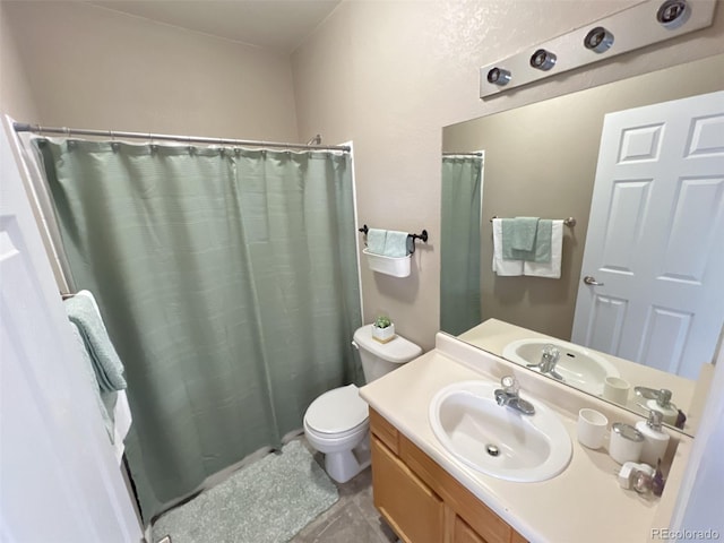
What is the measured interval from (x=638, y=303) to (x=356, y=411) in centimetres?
130

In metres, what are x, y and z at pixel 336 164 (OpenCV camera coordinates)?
(-0.16, -0.65, 1.79)

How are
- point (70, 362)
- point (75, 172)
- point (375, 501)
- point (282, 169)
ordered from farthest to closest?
point (282, 169)
point (375, 501)
point (75, 172)
point (70, 362)

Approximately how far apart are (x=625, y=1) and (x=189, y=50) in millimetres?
1986

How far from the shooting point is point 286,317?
1797mm

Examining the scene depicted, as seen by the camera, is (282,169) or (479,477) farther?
(282,169)

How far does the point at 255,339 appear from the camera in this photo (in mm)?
1691

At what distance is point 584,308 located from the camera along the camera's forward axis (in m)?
1.02

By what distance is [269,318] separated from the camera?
174 cm

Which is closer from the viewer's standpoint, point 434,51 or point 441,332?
point 434,51

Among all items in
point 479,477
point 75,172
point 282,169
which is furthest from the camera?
point 282,169

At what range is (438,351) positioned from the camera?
144cm

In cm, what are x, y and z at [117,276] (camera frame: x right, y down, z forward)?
(-106, 2, 127)

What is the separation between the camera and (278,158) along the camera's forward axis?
1.62 metres

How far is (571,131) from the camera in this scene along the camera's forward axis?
0.96 m

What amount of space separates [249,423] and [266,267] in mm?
948

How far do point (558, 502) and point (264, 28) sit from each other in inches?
96.2

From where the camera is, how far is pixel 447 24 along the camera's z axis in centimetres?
114

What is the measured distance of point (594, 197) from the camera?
94 cm

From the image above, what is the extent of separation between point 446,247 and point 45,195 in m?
1.61

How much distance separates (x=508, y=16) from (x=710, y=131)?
26.5 inches

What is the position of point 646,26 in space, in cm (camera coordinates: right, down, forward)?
(72, -62, 75)

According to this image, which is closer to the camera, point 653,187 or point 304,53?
point 653,187
